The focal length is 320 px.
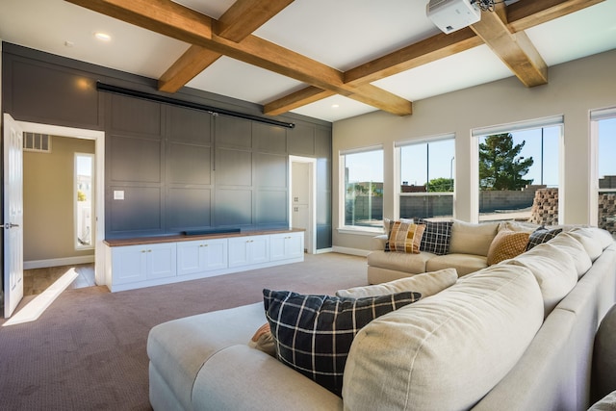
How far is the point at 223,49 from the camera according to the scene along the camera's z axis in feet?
10.4

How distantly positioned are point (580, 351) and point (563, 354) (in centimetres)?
33

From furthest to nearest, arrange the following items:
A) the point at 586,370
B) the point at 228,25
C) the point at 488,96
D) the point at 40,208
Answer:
the point at 40,208
the point at 488,96
the point at 228,25
the point at 586,370

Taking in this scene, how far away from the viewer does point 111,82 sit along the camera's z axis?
4262 mm

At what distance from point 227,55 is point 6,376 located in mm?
3181

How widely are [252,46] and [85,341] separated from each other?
10.2 feet

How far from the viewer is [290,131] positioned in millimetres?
6332

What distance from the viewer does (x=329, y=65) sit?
160 inches

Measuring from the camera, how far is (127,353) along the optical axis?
237 cm

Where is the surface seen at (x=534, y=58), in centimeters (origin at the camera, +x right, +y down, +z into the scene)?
(261, -170, 363)

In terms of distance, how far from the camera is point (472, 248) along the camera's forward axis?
3.86 metres

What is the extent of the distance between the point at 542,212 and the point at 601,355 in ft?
12.2

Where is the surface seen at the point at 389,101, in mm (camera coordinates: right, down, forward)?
(1313, -1679, 5090)

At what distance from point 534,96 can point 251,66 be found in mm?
3813

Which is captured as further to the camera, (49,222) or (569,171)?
(49,222)

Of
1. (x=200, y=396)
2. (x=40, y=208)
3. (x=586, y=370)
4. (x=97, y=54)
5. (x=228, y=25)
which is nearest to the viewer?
(x=200, y=396)

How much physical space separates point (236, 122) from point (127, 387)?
4400 millimetres

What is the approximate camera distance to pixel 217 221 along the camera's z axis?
531 cm

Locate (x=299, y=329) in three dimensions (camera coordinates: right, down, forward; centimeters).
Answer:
(-2, 37, 94)

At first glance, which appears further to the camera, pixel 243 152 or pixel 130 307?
pixel 243 152

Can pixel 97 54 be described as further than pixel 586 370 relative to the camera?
Yes

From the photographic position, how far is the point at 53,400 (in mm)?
1811

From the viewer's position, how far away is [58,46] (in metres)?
3.65
